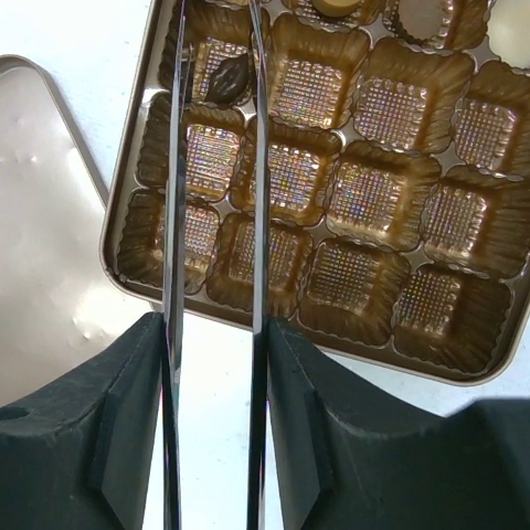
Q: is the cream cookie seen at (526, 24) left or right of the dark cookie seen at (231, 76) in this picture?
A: Right
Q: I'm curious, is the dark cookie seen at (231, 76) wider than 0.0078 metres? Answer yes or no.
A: Yes
